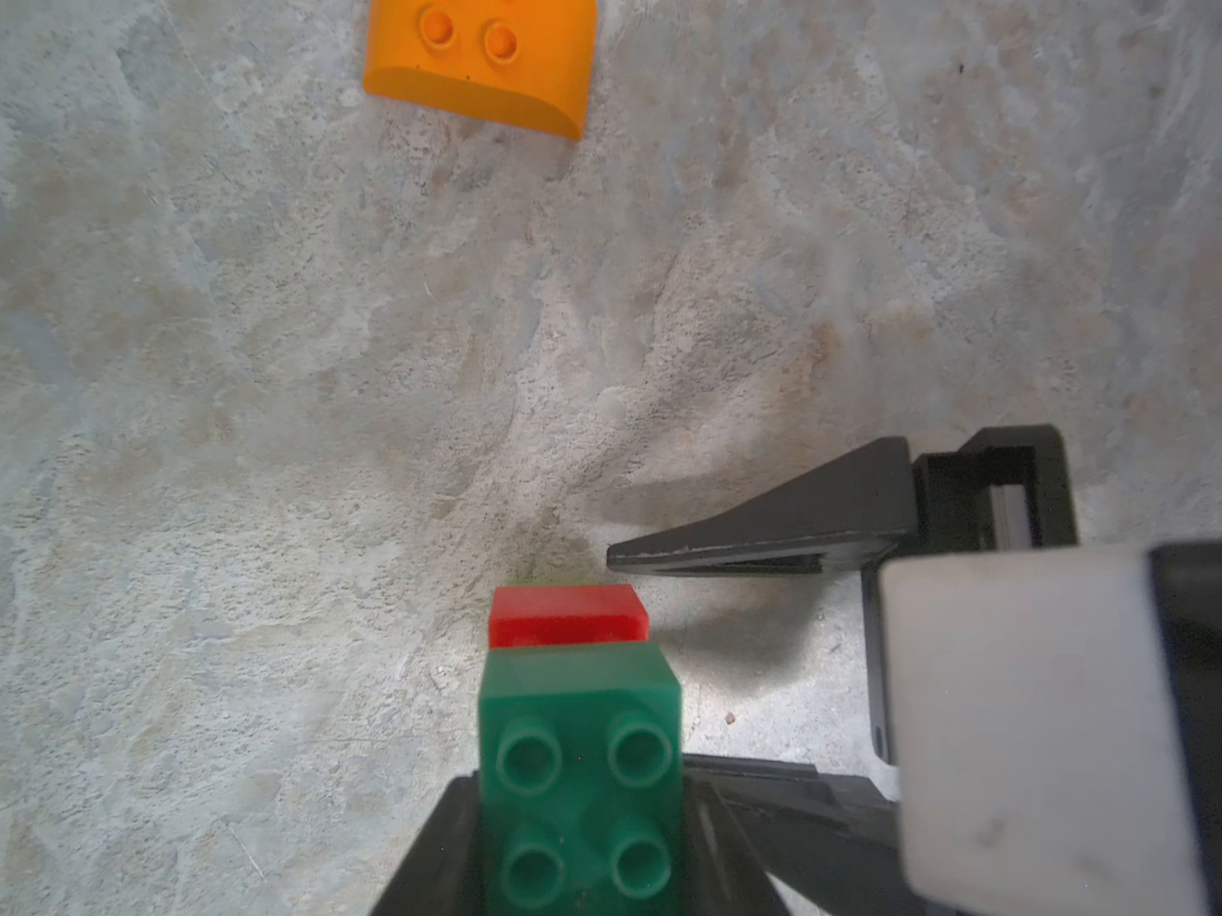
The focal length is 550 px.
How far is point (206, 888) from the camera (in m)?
0.18
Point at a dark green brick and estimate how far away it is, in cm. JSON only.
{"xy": [581, 708], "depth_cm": 7.8}
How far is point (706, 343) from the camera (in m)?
0.17
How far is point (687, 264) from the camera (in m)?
0.17
